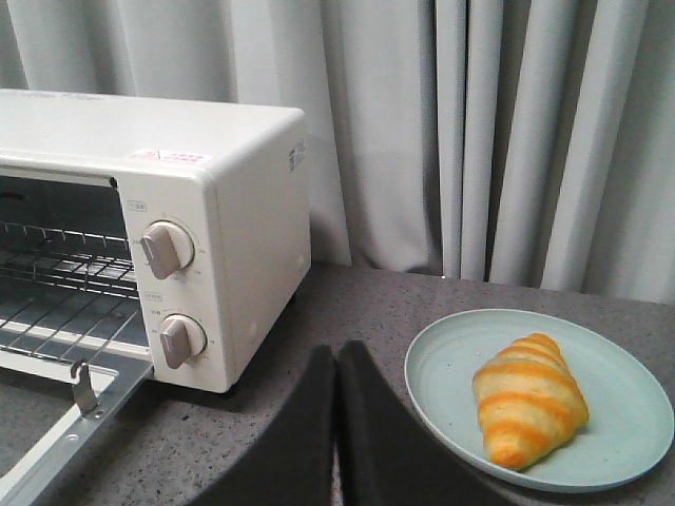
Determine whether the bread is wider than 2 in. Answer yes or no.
Yes
